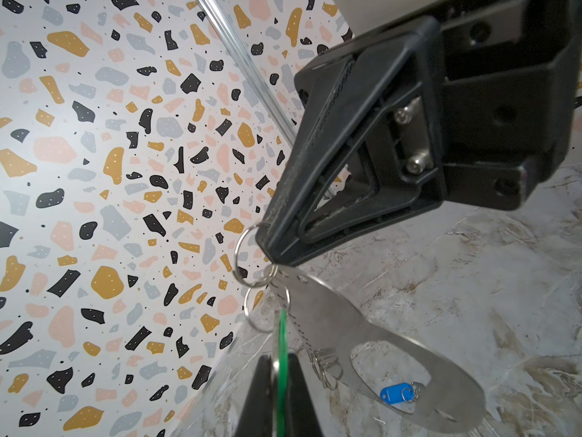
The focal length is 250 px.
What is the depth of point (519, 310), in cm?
34.6
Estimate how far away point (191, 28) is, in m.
0.648
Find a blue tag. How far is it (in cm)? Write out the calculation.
Position in the image: (399, 392)
Opposite edges: (380, 397), (413, 390)
Size in pixels = sqrt((413 - 380)^2 + (397 - 390)^2) = 34 px
True size ≈ 4.8 cm
Distance = focal length * true size / size in pixels = 250 * 4.8 / 34 = 35.3 cm
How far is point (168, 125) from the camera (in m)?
0.614
